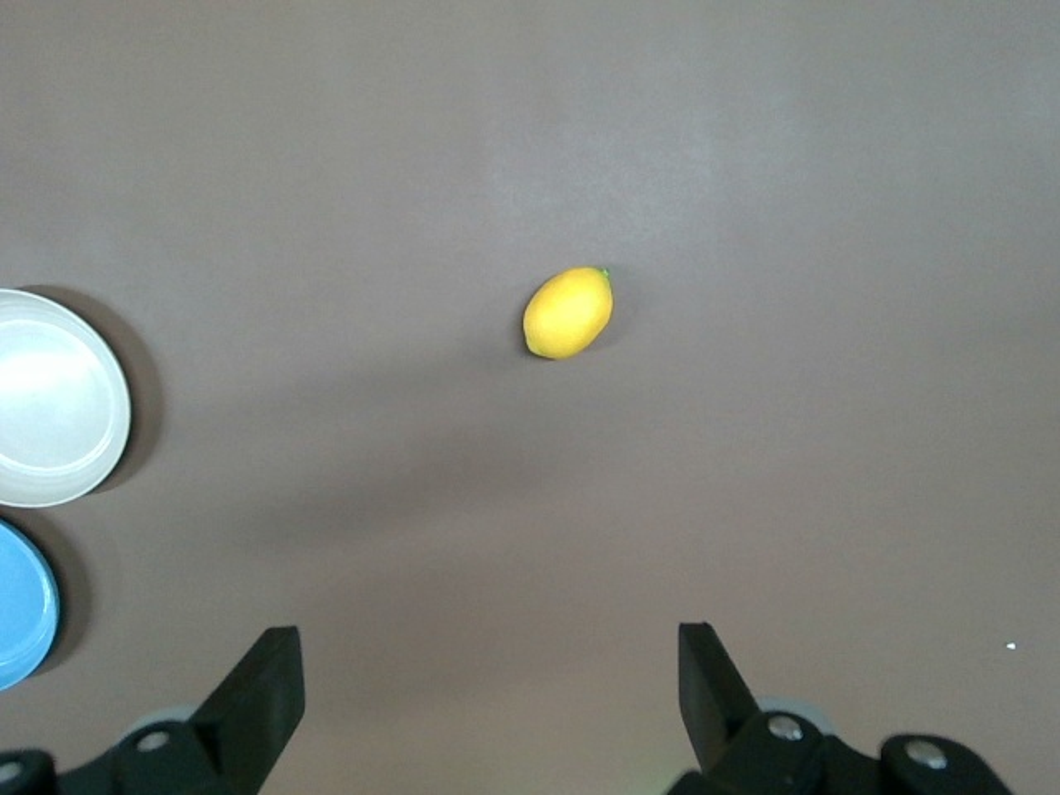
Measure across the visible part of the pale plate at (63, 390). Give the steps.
Actual size ≈ 17.9 cm
Edge pixels: (65, 308), (65, 501)
Size in the image = 501 − 308 = 193 px
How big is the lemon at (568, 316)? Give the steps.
Actual size ≈ 7.2 cm
Edge pixels: (568, 270), (568, 356)
Size in the image = 356 − 270 = 86 px
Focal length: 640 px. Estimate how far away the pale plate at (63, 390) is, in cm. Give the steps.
Distance = focal length × actual size ÷ size in the image = 640 × 17.9 ÷ 193 = 59.4 cm
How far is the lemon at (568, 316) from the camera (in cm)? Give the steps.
Distance = focal length × actual size ÷ size in the image = 640 × 7.2 ÷ 86 = 53.6 cm
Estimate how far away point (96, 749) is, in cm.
65.8
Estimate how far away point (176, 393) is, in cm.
59.1
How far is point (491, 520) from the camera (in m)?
0.615
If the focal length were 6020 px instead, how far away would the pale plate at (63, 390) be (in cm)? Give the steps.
Distance = focal length × actual size ÷ size in the image = 6020 × 17.9 ÷ 193 = 558.3 cm
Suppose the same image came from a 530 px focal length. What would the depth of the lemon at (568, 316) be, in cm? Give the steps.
Distance = focal length × actual size ÷ size in the image = 530 × 7.2 ÷ 86 = 44.4 cm
